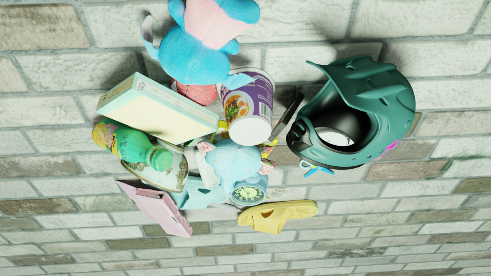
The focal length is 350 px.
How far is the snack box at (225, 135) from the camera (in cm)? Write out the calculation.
Opposite edges: (212, 133), (270, 152)
Actual size across the view ≈ 14.9 cm
Apparent size = √((270 − 212)² + (152 − 133)²) = 61 px
Depth = focal length × actual size / apparent size = 350 × 14.9 / 61 = 85.5 cm
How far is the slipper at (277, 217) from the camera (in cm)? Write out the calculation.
Opposite edges: (237, 220), (317, 212)
Actual size across the view ≈ 25.7 cm
Apparent size = √((317 − 237)² + (220 − 212)²) = 80 px
Depth = focal length × actual size / apparent size = 350 × 25.7 / 80 = 112.4 cm
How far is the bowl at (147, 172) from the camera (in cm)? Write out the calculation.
Opposite edges: (121, 159), (185, 184)
Actual size across the view ≈ 16.0 cm
Apparent size = √((185 − 121)² + (184 − 159)²) = 69 px
Depth = focal length × actual size / apparent size = 350 × 16.0 / 69 = 81.2 cm
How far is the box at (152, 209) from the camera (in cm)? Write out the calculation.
Opposite edges: (132, 180), (189, 237)
Actual size across the view ≈ 23.5 cm
Apparent size = √((189 − 132)² + (237 − 180)²) = 81 px
Depth = focal length × actual size / apparent size = 350 × 23.5 / 81 = 101.5 cm
